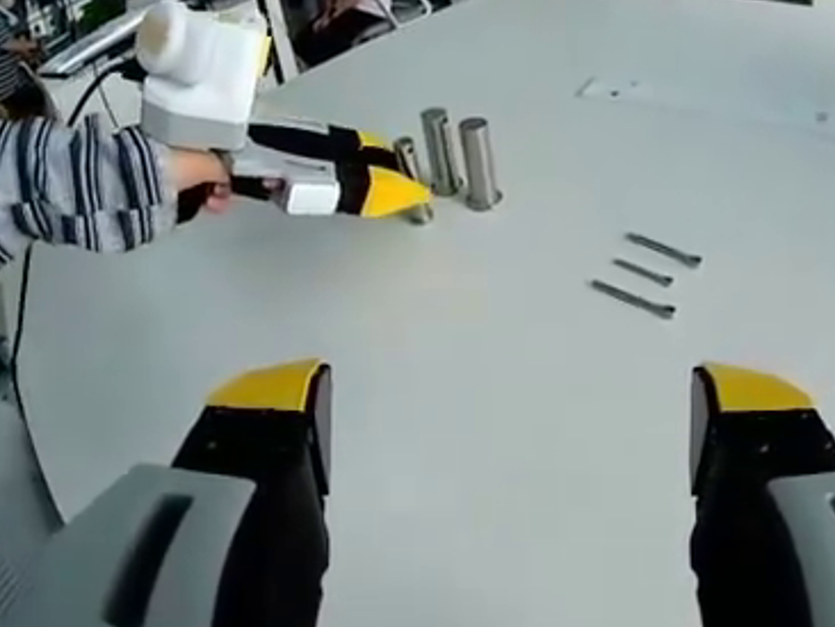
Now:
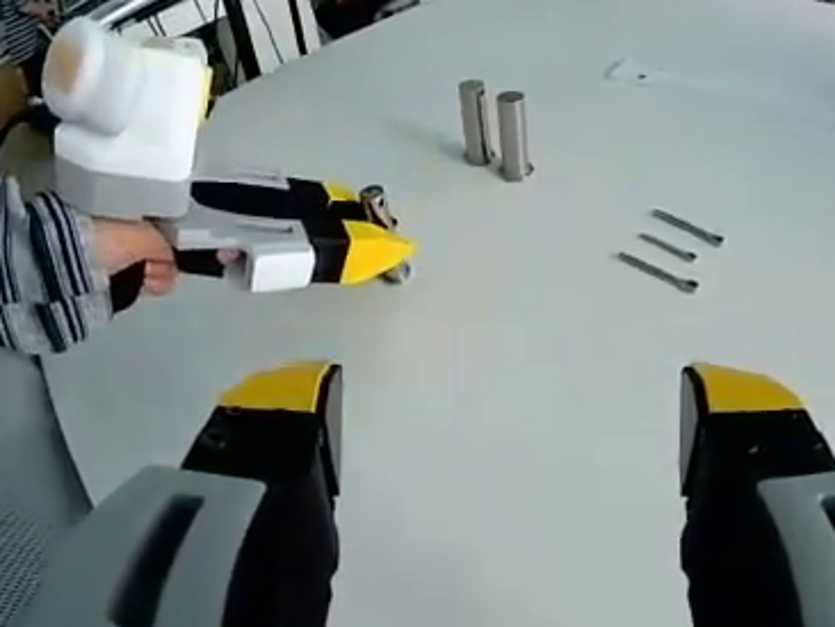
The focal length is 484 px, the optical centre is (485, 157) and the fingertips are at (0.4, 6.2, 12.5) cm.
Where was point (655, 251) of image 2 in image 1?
[630, 277]
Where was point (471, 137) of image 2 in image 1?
[436, 167]
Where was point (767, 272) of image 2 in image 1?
[748, 289]
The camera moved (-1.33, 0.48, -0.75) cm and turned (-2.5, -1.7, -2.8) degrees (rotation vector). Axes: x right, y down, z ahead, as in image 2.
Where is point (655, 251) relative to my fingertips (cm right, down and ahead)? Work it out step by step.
In image 1: (630, 277)
Lens distortion: too large to triangulate
Estimated depth ≈ 27.8 cm
Right of the camera ≈ 10.3 cm
Down from the camera ≈ 5.7 cm
Offset = (right, down, depth) − fingertips = (10.3, 5.7, 27.8) − (0.4, 6.2, 12.5) = (9.9, -0.5, 15.3) cm
If I closed now, would that point be between the fingertips? no
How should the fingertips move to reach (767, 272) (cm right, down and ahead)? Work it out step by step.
In image 1: (748, 289)
Lens distortion: too large to triangulate
Estimated depth ≈ 24.9 cm
Right of the camera ≈ 16.9 cm
Down from the camera ≈ 6.9 cm
Offset = (right, down, depth) − fingertips = (16.9, 6.9, 24.9) − (0.4, 6.2, 12.5) = (16.5, 0.7, 12.4) cm
If I closed now, would that point be between the fingertips? no
